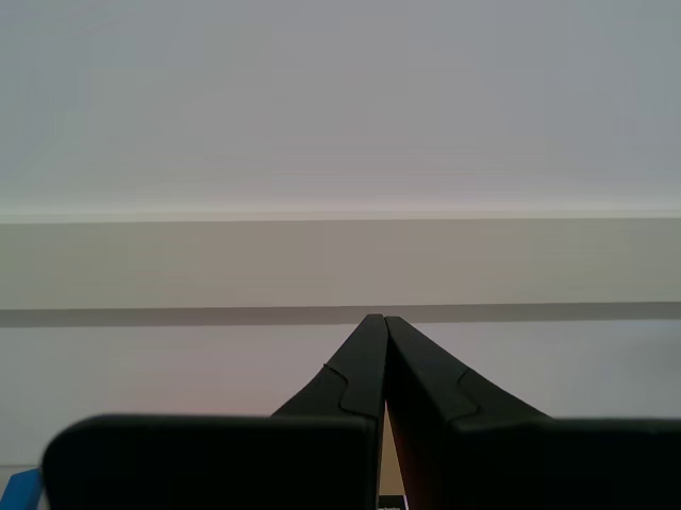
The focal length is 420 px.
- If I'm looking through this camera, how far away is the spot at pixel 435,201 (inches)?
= 14.7
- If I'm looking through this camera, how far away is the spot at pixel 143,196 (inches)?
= 14.8
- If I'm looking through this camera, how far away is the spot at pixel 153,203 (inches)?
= 14.8
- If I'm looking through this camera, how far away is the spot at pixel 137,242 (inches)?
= 14.3
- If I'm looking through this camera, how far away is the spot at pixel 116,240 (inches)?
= 14.4
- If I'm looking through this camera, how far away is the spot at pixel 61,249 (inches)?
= 14.4
